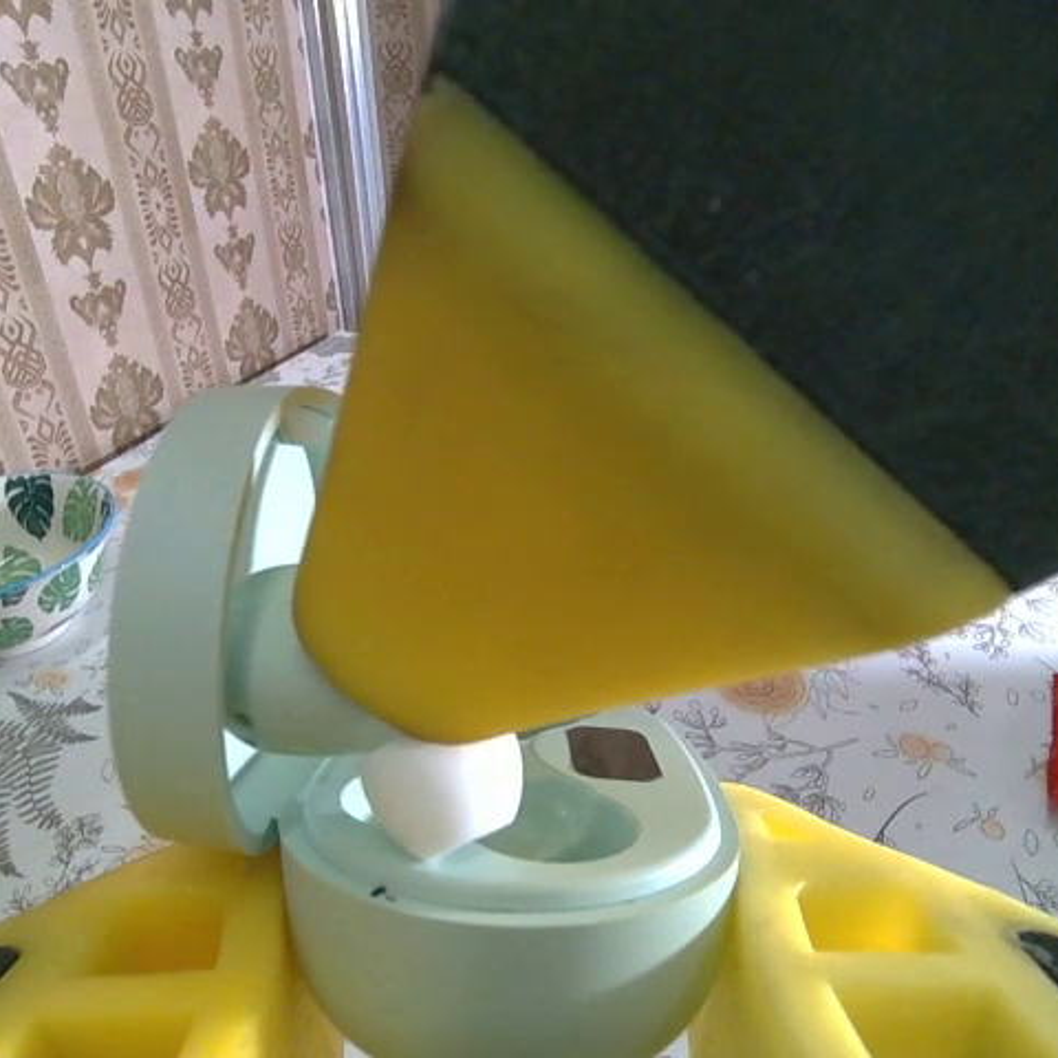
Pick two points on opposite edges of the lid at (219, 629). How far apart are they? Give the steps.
Real size: about 3.4 cm
Edge pixels: (212, 844), (227, 388)
Size in pixels = sqrt((227 - 212)^2 + (844 - 388)^2) = 456 px
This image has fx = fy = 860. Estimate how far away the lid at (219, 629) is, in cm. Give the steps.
Distance = focal length * real size / size in pixels = 860 * 3.4 / 456 = 6.4 cm
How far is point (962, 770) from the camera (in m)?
0.329
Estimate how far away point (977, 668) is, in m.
0.378
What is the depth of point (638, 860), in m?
0.062
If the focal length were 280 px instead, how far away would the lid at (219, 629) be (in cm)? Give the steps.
Distance = focal length * real size / size in pixels = 280 * 3.4 / 456 = 2.1 cm
